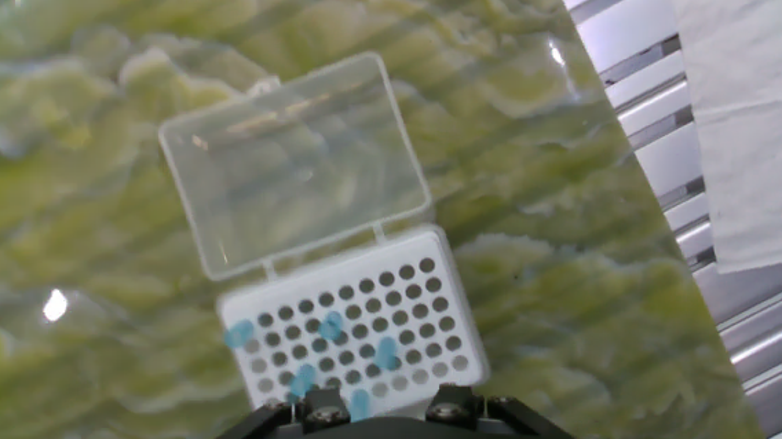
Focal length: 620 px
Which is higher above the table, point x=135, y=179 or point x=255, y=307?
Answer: Point x=255, y=307.
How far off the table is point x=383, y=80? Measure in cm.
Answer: 0.0 cm.
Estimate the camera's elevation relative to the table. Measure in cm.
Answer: 35.6 cm.
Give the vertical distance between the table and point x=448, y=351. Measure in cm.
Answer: 5.6 cm.
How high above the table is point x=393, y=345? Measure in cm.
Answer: 5.6 cm.
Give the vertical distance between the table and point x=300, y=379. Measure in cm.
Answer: 5.9 cm.
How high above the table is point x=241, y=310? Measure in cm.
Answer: 5.4 cm.
